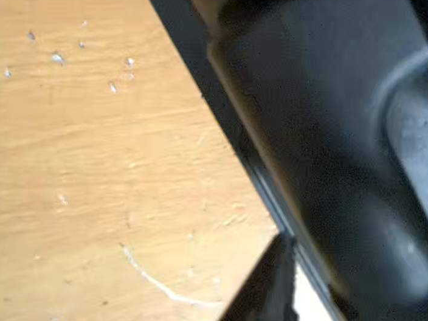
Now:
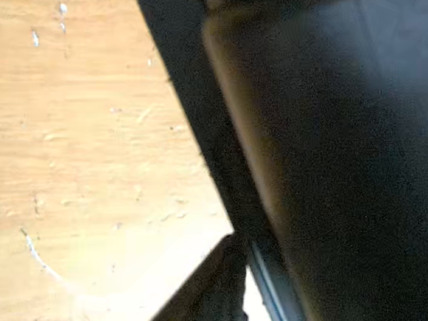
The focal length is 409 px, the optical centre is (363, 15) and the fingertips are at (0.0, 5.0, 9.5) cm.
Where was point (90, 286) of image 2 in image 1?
[177, 285]
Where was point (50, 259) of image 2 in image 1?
[144, 265]
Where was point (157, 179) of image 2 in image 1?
[218, 191]
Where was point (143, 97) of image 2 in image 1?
[198, 124]
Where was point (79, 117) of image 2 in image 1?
[152, 147]
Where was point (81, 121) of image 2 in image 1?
[154, 149]
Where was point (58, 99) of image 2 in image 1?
[135, 134]
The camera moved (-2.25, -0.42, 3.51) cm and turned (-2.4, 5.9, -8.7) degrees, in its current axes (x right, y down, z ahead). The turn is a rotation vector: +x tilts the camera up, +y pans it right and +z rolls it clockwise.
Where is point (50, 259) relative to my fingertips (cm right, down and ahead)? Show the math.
Same point in image 1: (144, 265)
Lens distortion: small, but non-square pixels can throw off triangulation
Depth by eye ≈ 19.3 cm
Right of the camera ≈ -14.9 cm
Down from the camera ≈ 10.8 cm
From the fingertips = (right, down, depth) - fingertips = (-14.9, 10.8, 19.3) - (0.0, 5.0, 9.5) = (-14.9, 5.8, 9.8) cm
Between the fingers? no
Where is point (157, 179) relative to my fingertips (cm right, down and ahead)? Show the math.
Same point in image 1: (218, 191)
Lens distortion: small, but non-square pixels can throw off triangulation
Depth by eye ≈ 21.0 cm
Right of the camera ≈ -10.6 cm
Down from the camera ≈ 7.9 cm
From the fingertips = (right, down, depth) - fingertips = (-10.6, 7.9, 21.0) - (0.0, 5.0, 9.5) = (-10.6, 2.9, 11.5) cm
Between the fingers? no
